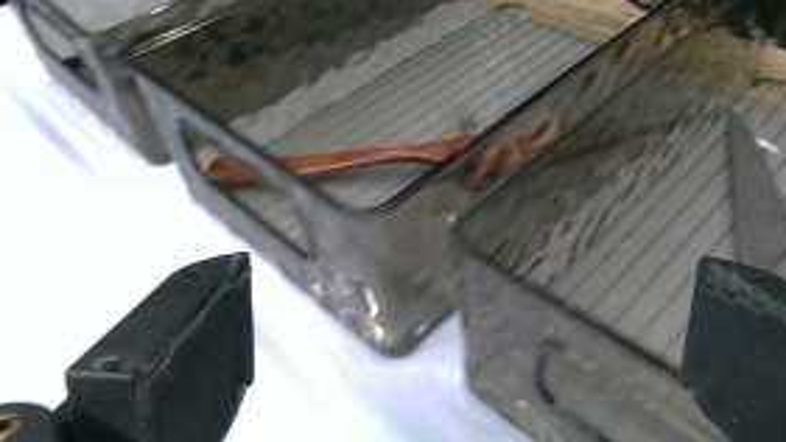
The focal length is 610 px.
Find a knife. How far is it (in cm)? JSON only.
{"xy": [759, 211], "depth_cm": 25.7}
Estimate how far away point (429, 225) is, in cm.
19.1
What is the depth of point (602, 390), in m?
0.152
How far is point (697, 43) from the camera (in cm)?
23.7
